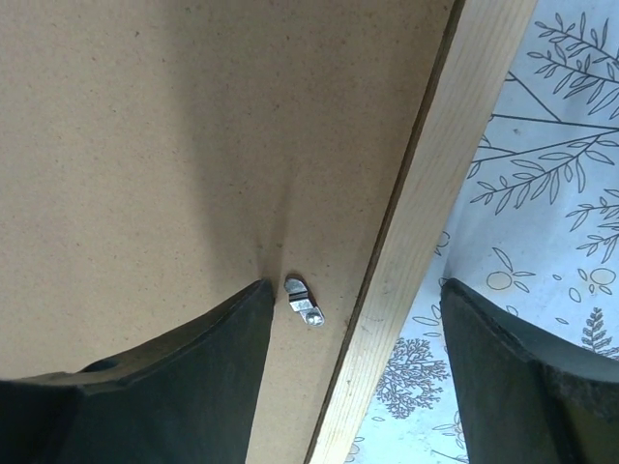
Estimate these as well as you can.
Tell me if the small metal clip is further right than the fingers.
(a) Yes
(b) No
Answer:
b
